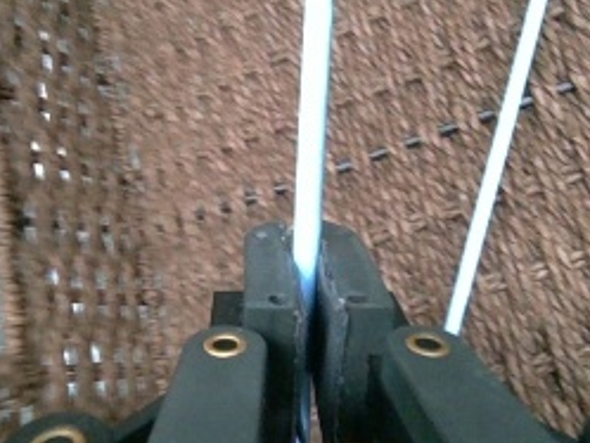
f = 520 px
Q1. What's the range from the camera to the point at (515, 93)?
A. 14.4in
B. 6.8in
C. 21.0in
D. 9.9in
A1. B

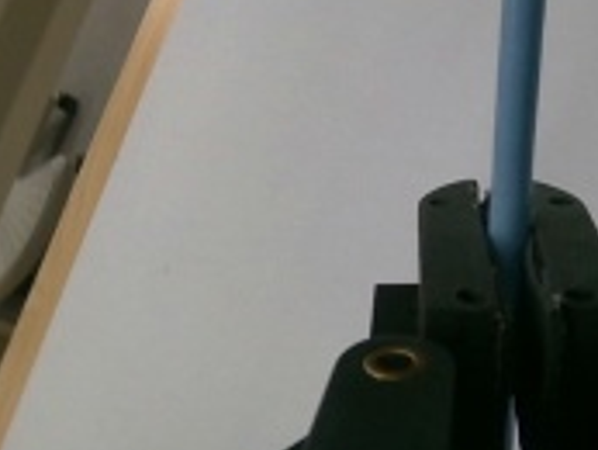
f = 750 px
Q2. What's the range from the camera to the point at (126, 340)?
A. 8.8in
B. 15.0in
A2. B

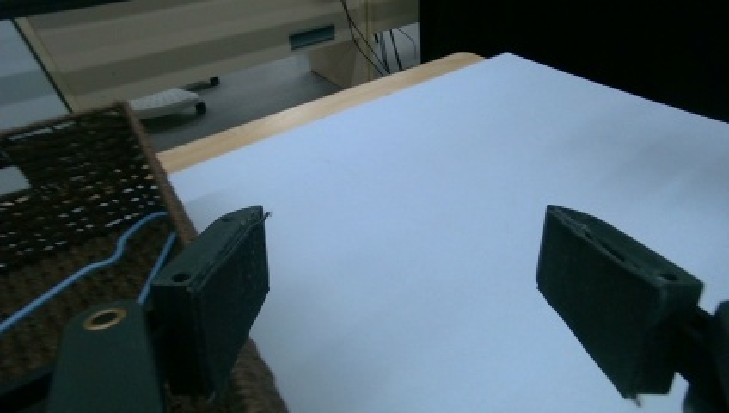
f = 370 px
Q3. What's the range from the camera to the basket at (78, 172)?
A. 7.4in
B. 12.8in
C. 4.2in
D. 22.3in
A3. B

